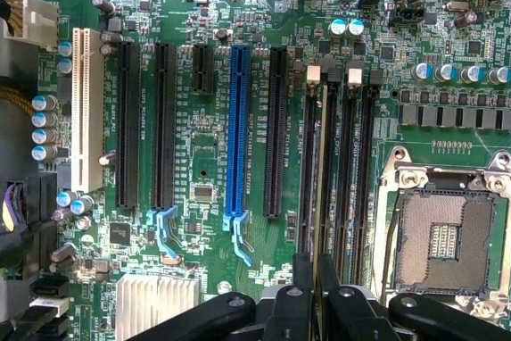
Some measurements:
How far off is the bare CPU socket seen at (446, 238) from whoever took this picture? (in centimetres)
19.4

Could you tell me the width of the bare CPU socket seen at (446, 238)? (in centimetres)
5.0

